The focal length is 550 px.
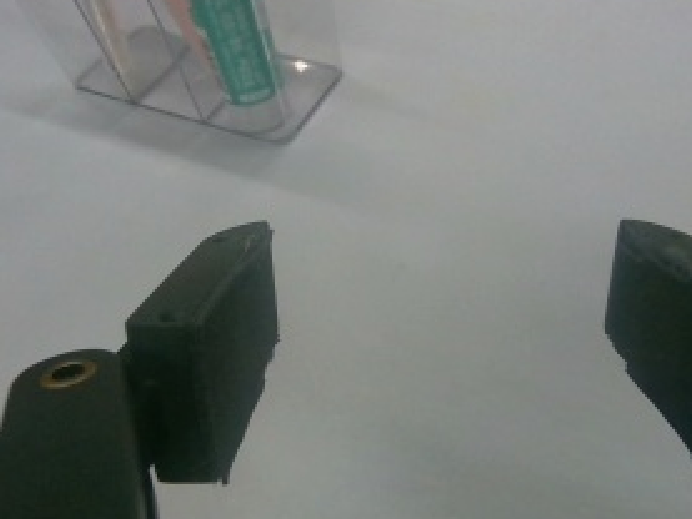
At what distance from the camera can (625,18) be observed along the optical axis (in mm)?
269

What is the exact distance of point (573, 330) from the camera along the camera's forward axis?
173 mm

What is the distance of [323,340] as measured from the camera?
0.603 ft

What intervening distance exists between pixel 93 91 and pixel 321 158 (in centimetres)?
12.8

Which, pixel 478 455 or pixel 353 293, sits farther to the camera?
pixel 353 293

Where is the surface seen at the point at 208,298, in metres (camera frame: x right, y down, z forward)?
(-0.018, 0.005, 0.077)

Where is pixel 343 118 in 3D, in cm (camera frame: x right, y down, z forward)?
(0.0, -6.4, 25.0)

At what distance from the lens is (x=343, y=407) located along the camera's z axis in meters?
0.169

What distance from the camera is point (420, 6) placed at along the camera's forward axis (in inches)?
11.68

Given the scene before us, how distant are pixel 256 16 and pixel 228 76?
0.031 metres

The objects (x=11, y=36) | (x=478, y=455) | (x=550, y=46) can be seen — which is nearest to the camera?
(x=478, y=455)

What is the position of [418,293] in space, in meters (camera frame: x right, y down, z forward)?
(0.026, 0.012, 0.190)

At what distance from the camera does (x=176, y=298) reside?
7.7 centimetres

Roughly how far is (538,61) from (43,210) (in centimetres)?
23.2

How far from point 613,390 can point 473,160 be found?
0.354 feet

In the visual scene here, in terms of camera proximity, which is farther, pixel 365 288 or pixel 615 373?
pixel 365 288

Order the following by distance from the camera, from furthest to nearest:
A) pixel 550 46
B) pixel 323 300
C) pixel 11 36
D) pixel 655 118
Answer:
pixel 11 36 → pixel 550 46 → pixel 655 118 → pixel 323 300

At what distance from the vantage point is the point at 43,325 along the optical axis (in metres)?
0.202

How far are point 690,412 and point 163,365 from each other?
2.94 inches

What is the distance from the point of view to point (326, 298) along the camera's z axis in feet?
0.634

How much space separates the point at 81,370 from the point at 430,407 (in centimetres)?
11.3

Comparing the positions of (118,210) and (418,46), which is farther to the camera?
(418,46)

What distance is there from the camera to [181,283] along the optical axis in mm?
82
